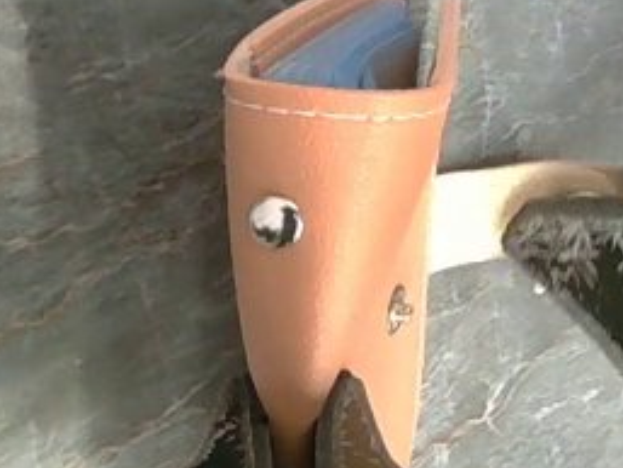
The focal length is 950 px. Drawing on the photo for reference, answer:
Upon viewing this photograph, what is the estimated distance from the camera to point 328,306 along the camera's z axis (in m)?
0.116

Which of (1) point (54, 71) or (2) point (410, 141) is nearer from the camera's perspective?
(2) point (410, 141)

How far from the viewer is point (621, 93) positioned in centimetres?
22.9

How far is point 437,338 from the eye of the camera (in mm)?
212

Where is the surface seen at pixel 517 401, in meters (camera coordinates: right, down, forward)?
(0.053, 0.043, 0.242)

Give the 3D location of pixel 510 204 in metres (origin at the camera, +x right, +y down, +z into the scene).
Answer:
(0.042, -0.006, 0.203)

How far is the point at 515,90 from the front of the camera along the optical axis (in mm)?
203

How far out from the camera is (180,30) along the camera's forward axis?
0.147 metres

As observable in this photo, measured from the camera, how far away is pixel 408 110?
111 millimetres

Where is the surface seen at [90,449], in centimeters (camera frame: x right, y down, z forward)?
(-3.7, 3.7, 15.9)

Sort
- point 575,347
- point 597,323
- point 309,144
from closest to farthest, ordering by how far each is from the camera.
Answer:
point 309,144 < point 597,323 < point 575,347

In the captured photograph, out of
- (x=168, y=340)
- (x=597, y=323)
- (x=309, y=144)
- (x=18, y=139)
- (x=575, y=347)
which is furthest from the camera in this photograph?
(x=575, y=347)

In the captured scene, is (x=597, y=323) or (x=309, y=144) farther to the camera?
(x=597, y=323)

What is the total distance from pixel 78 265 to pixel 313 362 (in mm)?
48

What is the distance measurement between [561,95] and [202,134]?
95 mm

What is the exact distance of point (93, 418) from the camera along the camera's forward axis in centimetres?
15.8

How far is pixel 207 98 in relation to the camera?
0.505 ft

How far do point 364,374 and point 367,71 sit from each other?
4.2cm

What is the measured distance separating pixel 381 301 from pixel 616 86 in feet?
0.413

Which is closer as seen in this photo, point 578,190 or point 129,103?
point 129,103

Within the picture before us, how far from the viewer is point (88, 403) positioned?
157mm
